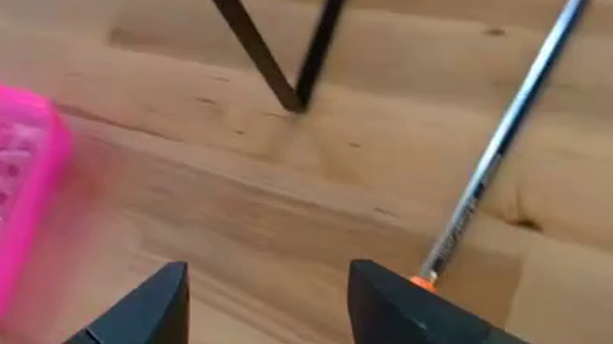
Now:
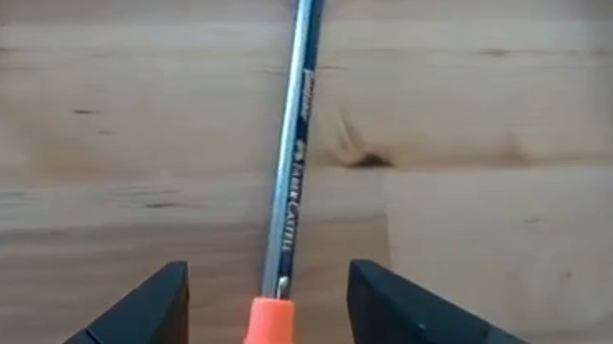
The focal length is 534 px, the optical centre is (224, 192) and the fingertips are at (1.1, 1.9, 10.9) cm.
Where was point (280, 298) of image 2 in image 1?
[428, 284]
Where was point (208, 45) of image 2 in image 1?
[443, 122]
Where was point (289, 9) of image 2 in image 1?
[506, 108]
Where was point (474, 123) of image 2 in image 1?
out of view
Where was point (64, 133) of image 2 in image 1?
[340, 155]
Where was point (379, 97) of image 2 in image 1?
[549, 183]
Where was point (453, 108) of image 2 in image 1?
[608, 206]
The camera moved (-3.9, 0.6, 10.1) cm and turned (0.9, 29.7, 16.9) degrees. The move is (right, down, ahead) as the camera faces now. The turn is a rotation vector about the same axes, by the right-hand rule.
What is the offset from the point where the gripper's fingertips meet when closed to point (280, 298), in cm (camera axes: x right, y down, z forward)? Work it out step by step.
Match in image 1: (428, 284)
Lens distortion: small
With the camera's turn undone = (428, 284) rotated by (-0.9, -29.7, -16.9) degrees = (163, 267)
Parallax in x = 163 - 280 = -117 px
Pixels from centre = 163 - 224 = -61 px
Depth = (focal length · move right - pixels from centre · move ahead) / parallax = (534 · (-3.9) - (-61) · 10.1) / (-117) = (-2082.6 - (-616.1)) / (-117) = -1466.5 / (-117) = 12.5 cm
Right of the camera = (x - centre x) · depth / focal length = (280 - 224) · 12.5 / 534 = 1.3 cm
Down from the camera = (y - centre y) · depth / focal length = (298 - 192) · 12.5 / 534 = 2.5 cm
From the fingertips = (right, down, depth) - fingertips = (1.3, 2.5, 12.5) - (1.1, 1.9, 10.9) = (0.2, 0.6, 1.6) cm
Would closing now pinch that exact spot? maybe
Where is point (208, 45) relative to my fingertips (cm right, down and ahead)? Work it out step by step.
Match in image 1: (443, 122)
Lens distortion: small
With the camera's turn undone = (443, 122) rotated by (-0.9, -29.7, -16.9) degrees = (132, 117)
Parallax in x = 132 - 208 = -76 px
Pixels from centre = 132 - 224 = -92 px
Depth = (focal length · move right - pixels from centre · move ahead) / parallax = (534 · (-3.9) - (-92) · 10.1) / (-76) = (-2082.6 - (-929.2)) / (-76) = -1153.4 / (-76) = 15.2 cm
Right of the camera = (x - centre x) · depth / focal length = (208 - 224) · 15.2 / 534 = -0.5 cm
Down from the camera = (y - centre y) · depth / focal length = (45 - 192) · 15.2 / 534 = -4.2 cm
From the fingertips = (right, down, depth) - fingertips = (-0.5, -4.2, 15.2) - (1.1, 1.9, 10.9) = (-1.6, -6.1, 4.3) cm
Would closing now pinch that exact spot? no
